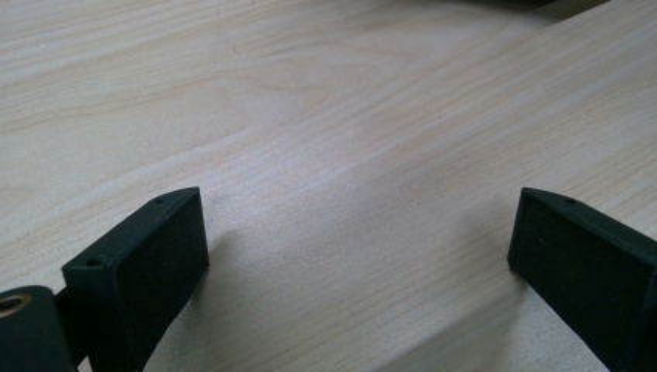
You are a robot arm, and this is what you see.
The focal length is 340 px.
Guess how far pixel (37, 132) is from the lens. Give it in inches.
It's 4.3 in away.

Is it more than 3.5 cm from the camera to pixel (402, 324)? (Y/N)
Y

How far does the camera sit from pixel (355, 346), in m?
Around 0.086 m.

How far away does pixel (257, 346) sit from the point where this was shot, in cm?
8.5 cm from the camera.

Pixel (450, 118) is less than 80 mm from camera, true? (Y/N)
N

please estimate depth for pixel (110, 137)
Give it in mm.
109 mm, roughly.

